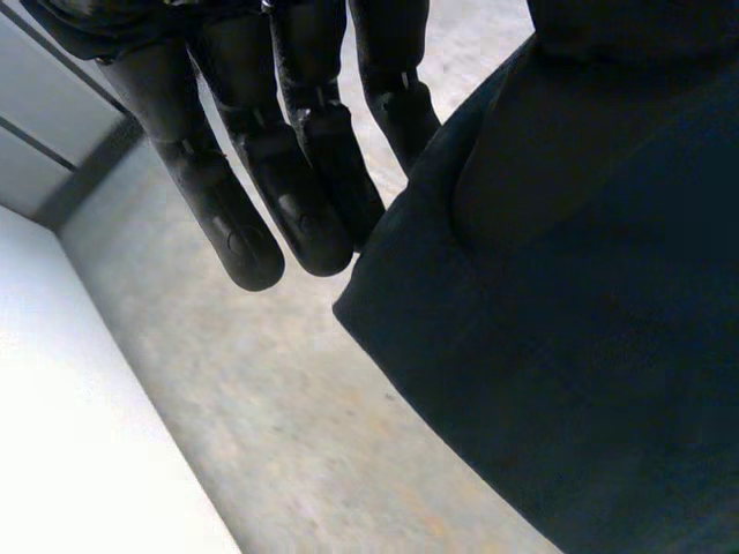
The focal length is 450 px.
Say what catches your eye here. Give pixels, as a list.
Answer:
- black garment (576, 346)

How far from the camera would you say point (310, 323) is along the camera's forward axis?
74.8 cm

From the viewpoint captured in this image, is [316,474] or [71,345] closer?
[316,474]

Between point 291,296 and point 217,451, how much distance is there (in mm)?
277

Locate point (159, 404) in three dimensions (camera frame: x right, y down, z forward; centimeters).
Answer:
(-37.7, 22.1, 80.6)

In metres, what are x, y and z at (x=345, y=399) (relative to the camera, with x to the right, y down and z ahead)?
(-0.036, 0.174, 0.662)

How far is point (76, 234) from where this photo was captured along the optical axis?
45.98 inches

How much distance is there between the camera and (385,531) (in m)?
0.565

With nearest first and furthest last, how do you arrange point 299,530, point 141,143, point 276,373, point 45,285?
point 299,530, point 276,373, point 45,285, point 141,143

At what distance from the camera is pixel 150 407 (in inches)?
30.91

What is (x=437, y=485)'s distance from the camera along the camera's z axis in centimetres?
56.3

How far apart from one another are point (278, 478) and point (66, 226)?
0.984m

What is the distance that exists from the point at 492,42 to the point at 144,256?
854 mm

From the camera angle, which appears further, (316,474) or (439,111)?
(439,111)

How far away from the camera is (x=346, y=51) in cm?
102.4

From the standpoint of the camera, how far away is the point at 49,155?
112.3cm

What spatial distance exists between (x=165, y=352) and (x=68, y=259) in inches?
19.58

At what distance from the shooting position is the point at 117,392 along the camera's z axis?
745mm
